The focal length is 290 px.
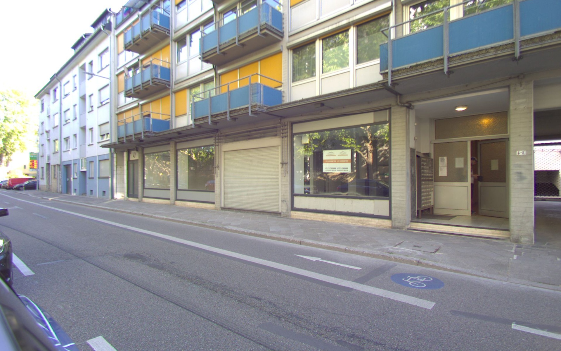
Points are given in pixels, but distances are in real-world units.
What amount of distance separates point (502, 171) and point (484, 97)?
2.61 m

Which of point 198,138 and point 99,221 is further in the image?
point 198,138

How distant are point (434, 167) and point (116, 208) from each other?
15.4 meters

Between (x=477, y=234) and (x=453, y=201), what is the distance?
248 centimetres

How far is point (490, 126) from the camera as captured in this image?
859 centimetres

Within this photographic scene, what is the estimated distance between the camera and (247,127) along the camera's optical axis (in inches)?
466

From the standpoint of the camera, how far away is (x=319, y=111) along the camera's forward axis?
31.4 feet

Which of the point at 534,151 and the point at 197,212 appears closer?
the point at 534,151

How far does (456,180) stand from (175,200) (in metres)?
13.0

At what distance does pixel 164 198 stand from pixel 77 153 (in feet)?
55.1

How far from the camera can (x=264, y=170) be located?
37.3 ft

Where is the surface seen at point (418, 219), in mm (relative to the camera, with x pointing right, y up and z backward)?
(3962, -1212, -8107)

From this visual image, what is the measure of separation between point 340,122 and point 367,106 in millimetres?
1018

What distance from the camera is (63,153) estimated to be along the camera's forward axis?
30.8m

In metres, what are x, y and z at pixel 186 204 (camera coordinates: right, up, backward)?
(-4.59, -1.46, -14.95)

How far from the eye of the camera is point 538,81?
624cm

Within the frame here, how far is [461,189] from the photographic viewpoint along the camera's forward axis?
29.7ft

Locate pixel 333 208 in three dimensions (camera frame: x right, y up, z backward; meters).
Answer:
(1.85, -1.07, -9.31)

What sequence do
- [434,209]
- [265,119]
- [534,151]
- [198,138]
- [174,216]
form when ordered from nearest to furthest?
[534,151] < [434,209] < [265,119] < [174,216] < [198,138]

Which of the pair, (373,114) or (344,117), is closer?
(373,114)

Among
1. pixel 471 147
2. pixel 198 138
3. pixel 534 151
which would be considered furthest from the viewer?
pixel 198 138

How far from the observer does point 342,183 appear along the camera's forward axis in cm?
2044

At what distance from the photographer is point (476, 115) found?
28.9 feet
